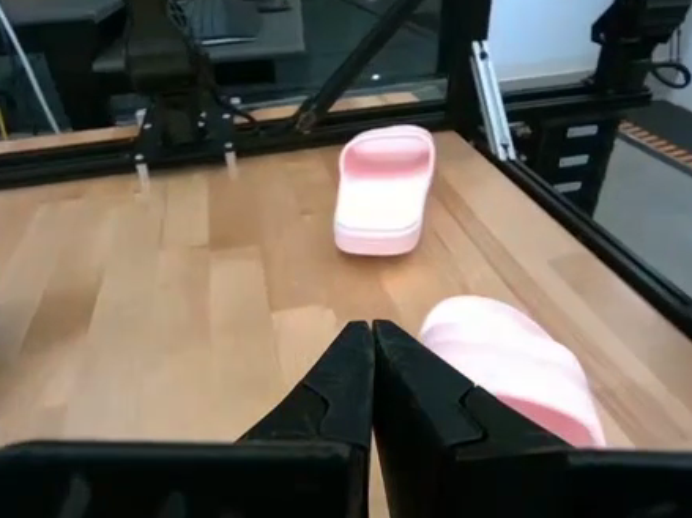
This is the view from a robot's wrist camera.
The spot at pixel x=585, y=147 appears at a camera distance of 72.3 cm.
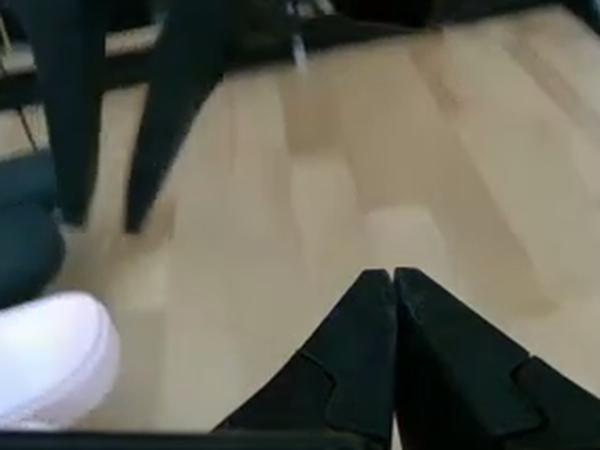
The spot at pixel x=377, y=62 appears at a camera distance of 69.8 cm.
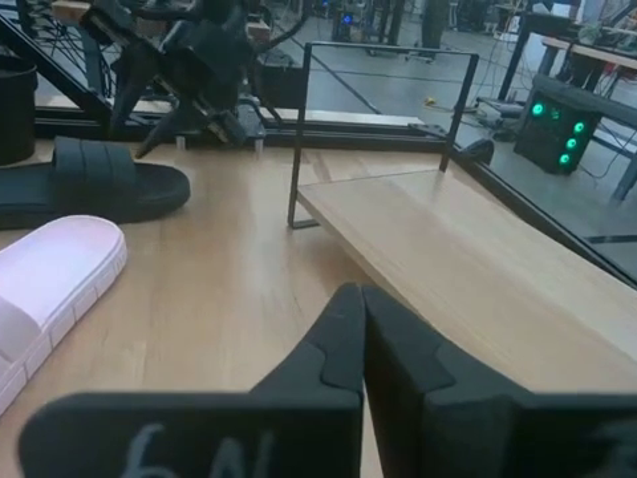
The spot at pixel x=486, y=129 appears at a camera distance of 368.7 cm.
